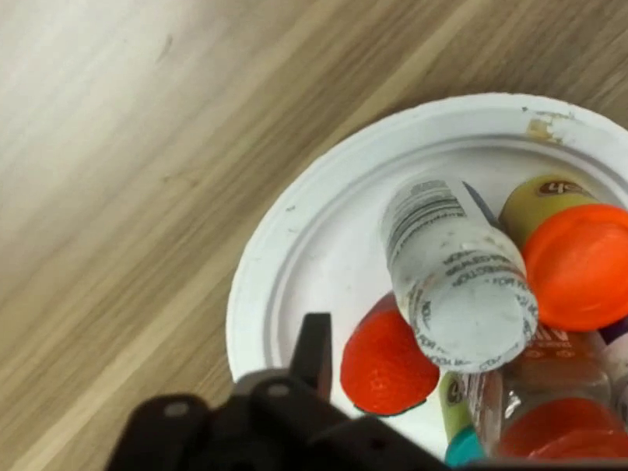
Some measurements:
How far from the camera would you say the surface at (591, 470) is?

The surface at (591, 470) sits about 8.9 centimeters away.

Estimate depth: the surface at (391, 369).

Looks like 22.4 centimeters.

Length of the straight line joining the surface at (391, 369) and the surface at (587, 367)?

Roughly 7.4 centimeters.

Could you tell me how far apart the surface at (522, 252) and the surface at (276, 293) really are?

Looks like 11.0 centimeters.

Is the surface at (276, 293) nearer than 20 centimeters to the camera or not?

no

